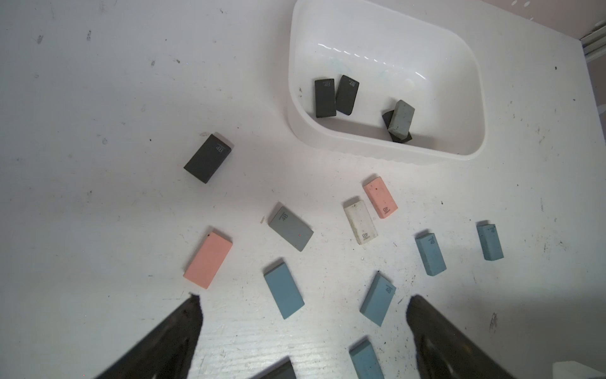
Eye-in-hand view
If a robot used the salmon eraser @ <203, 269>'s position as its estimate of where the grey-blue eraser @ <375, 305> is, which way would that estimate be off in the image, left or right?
Left.
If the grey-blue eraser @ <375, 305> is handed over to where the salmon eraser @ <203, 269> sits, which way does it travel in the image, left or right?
Left.
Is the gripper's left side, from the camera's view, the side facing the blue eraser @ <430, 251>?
No.
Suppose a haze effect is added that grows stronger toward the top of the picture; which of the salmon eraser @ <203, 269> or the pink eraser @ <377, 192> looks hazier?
The pink eraser.
